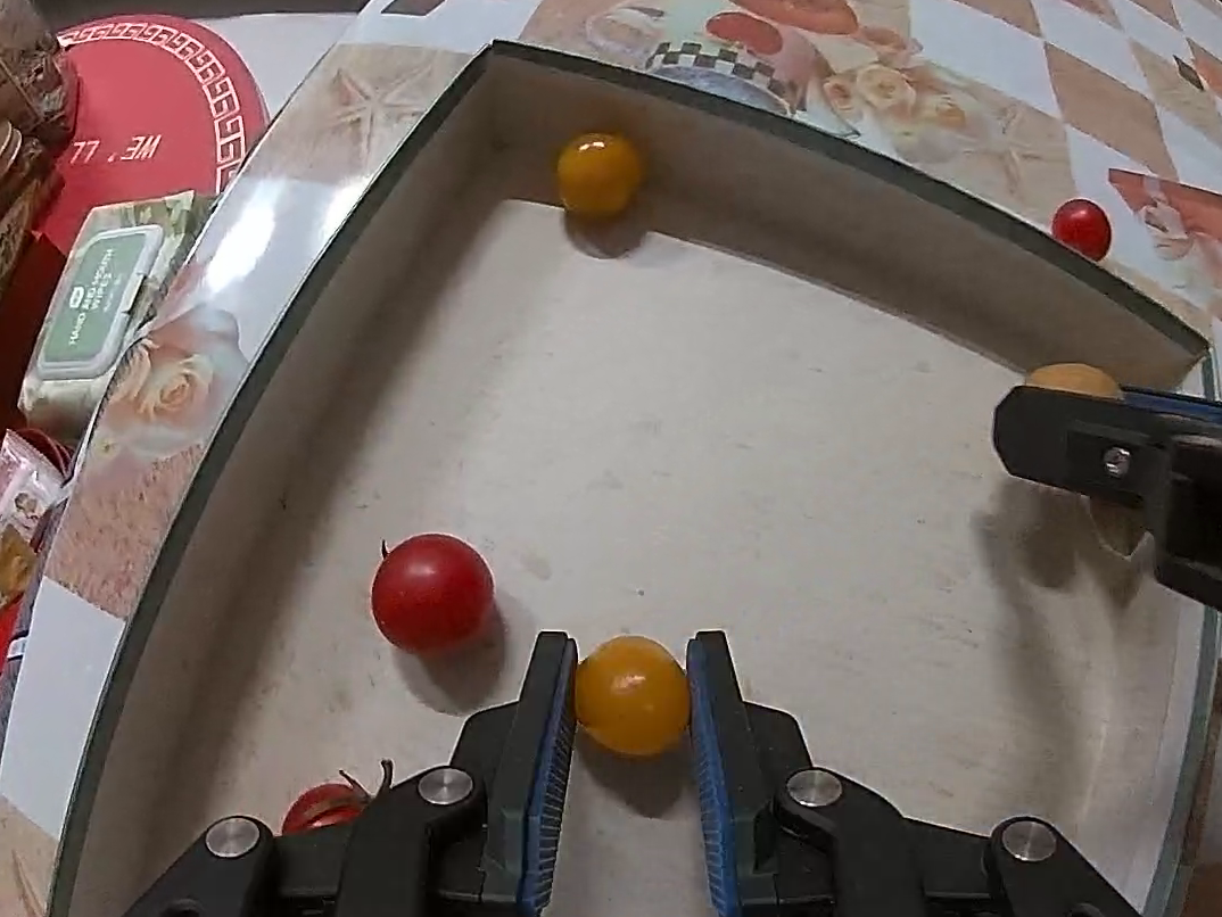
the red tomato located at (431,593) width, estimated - 0.9 in
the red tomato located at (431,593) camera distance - 4.6 in
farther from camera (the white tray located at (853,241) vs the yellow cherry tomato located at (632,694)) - the white tray
